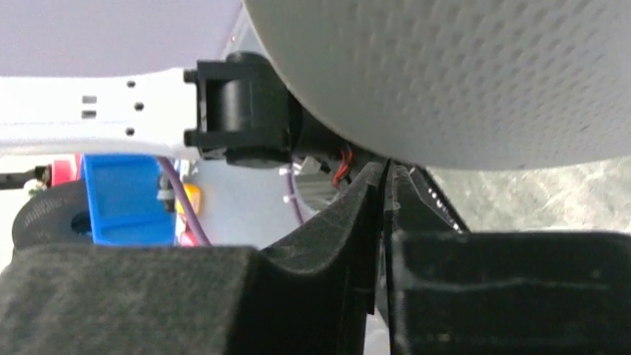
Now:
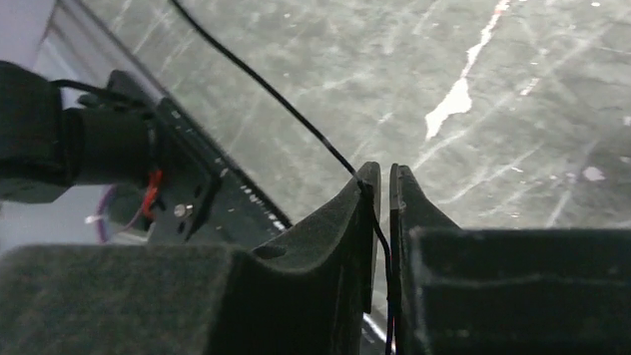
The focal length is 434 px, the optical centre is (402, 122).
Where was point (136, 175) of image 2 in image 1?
[330, 150]
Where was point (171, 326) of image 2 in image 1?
on the gripper
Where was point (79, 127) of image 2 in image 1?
[299, 113]
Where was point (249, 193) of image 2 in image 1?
[435, 198]
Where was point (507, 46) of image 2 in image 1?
out of view
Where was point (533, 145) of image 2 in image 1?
out of view
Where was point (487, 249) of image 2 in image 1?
on the gripper
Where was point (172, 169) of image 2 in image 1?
[363, 153]
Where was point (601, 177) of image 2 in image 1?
out of view
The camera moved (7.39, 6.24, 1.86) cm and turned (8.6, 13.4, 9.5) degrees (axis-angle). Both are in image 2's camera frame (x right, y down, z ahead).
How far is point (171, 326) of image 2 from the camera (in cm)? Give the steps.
Same point in image 1: it moves with the camera, so can't triangulate
Depth by eye: about 3.0 cm
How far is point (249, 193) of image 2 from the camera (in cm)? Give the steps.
Same point in image 1: (435, 198)
Lens distortion: small
Without the rotation = (435, 198) rotated by (-8.6, -13.4, -9.5) degrees = (351, 270)
Shift in x = 351 - 249 = 102 px
Pixels from centre = 351 - 402 = -51 px
Depth = (focal length * move right - pixels from centre * move ahead) / shift = (434 * 7.39 - (-51) * 1.86) / 102 = (3207.26 - (-94.86)) / 102 = 3302.12 / 102 = 32.4 cm
